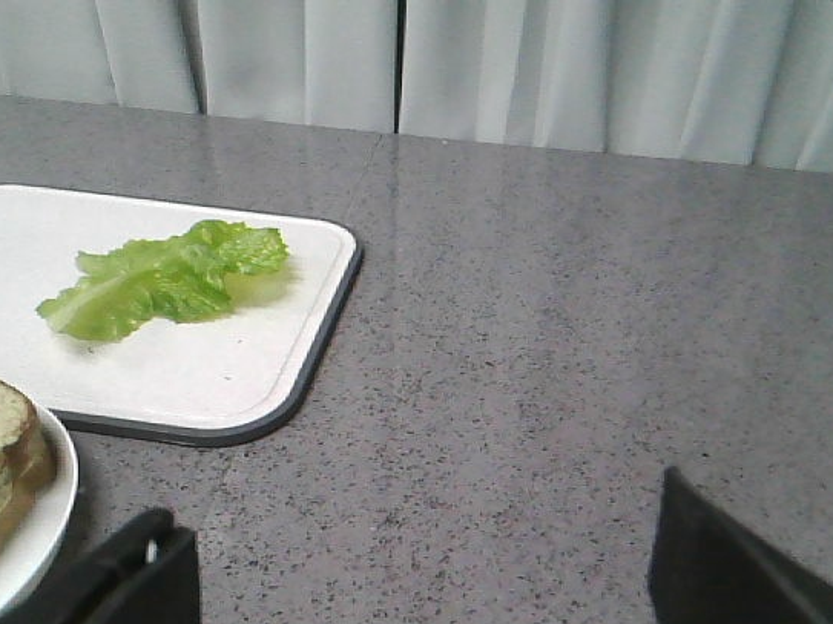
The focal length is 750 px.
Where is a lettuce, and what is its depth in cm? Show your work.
Pixel: (174, 276)
Edges: (39, 313), (286, 249)
Apparent size = √((286 − 39)² + (313 − 249)²) = 255 px
True size ≈ 14.8 cm
Depth = focal length × true size / apparent size = 750 × 14.8 / 255 = 43.5 cm
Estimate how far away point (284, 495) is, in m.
0.355
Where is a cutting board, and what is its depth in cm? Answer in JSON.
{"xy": [221, 382], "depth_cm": 41.1}
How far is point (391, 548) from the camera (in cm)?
33.4
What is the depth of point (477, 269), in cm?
53.5
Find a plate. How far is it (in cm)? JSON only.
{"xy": [20, 566], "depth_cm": 31.1}
